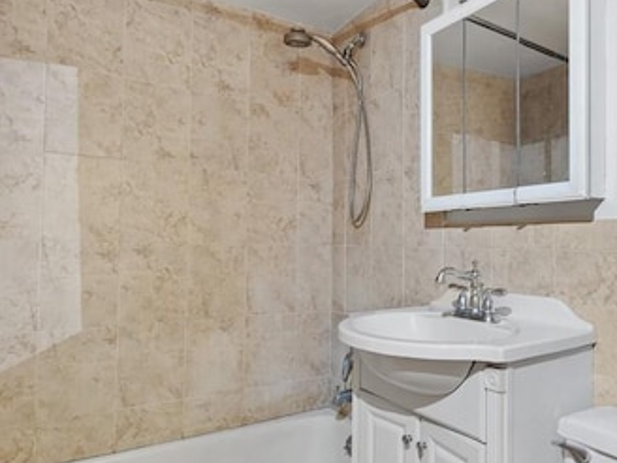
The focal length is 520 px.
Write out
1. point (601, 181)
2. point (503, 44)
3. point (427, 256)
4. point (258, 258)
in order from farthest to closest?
point (258, 258)
point (427, 256)
point (503, 44)
point (601, 181)

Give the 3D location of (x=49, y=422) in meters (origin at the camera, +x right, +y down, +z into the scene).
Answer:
(-0.85, 0.66, 2.00)

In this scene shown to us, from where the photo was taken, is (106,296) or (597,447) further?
(106,296)

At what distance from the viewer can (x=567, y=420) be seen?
3.35 feet

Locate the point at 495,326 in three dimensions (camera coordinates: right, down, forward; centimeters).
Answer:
(52, 26, 134)

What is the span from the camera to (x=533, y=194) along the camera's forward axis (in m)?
1.28

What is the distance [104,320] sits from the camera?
207cm

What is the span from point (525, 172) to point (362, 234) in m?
0.96

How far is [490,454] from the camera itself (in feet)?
3.49

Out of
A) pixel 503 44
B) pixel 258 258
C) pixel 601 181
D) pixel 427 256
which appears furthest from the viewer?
pixel 258 258

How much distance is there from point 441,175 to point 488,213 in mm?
210

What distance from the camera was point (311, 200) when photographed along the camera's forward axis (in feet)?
7.92

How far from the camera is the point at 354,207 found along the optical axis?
227 centimetres

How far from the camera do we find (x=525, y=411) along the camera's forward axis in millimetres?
1063

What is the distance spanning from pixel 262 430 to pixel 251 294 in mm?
556

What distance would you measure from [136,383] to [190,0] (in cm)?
149

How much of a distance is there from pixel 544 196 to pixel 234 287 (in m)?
1.40

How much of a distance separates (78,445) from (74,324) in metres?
0.43

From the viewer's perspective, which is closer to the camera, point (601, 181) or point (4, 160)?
point (601, 181)

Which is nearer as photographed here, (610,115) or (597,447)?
(597,447)

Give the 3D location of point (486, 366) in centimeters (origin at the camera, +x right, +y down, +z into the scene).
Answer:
(39, 30, 107)

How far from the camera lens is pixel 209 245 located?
2.23m

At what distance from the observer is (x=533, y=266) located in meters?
1.36
